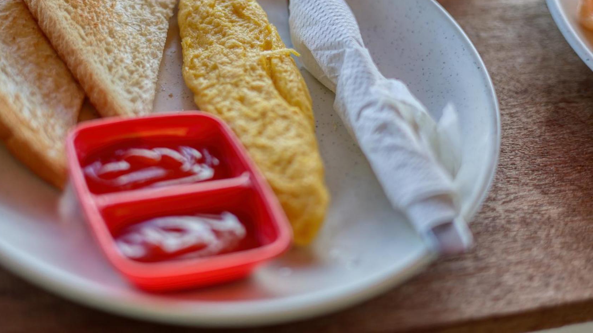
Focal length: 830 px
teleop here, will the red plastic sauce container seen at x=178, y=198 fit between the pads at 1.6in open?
No
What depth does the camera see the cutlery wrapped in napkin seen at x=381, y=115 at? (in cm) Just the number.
35.7
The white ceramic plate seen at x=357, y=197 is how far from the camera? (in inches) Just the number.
14.3
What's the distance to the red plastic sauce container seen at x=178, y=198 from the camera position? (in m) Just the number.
0.319
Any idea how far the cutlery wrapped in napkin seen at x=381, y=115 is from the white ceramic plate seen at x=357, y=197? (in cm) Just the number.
3.8
